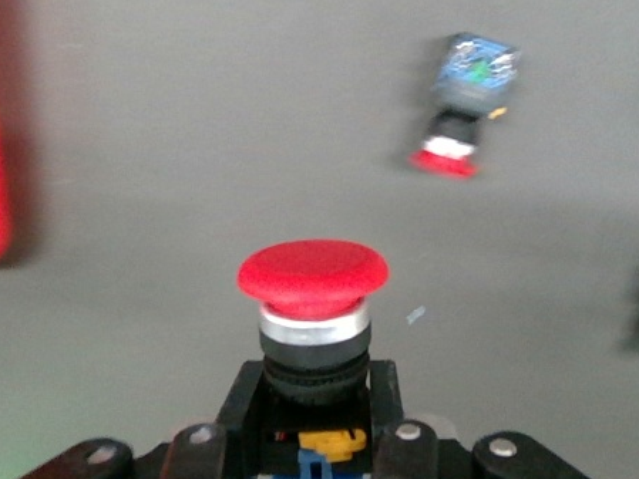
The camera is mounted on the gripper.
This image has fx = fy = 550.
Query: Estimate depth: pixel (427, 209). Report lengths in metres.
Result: 0.355 metres, roughly.
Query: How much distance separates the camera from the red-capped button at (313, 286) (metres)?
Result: The camera is 0.132 metres from the red-capped button at (313, 286).
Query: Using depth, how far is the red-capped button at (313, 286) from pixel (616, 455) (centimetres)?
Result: Best guess: 40.0 centimetres.
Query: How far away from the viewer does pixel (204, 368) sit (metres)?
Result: Close to 0.413 metres.
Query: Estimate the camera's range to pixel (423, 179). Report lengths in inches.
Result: The camera is 13.7 inches from pixel (423, 179).
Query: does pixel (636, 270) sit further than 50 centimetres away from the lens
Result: no
